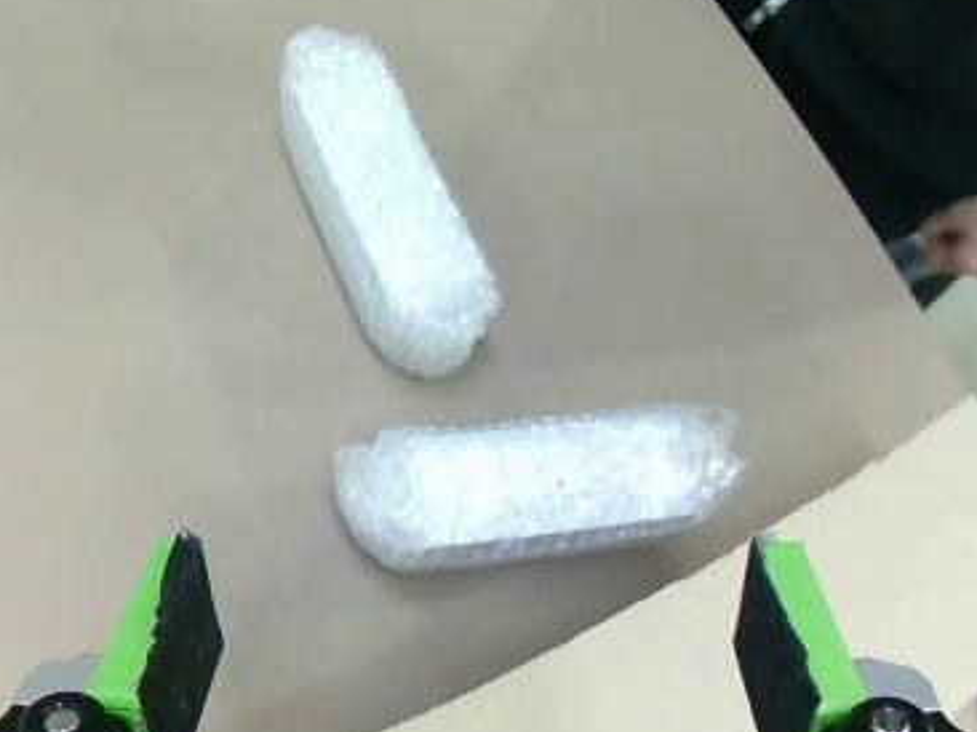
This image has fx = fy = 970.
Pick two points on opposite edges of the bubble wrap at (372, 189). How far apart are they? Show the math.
Real span ≈ 17.8 cm
Edges: (297, 39), (459, 364)
Span in pixels = √((459 − 297)² + (364 − 39)²) = 363 px
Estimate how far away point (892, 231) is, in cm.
70.5
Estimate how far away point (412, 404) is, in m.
0.48
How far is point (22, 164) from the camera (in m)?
0.51
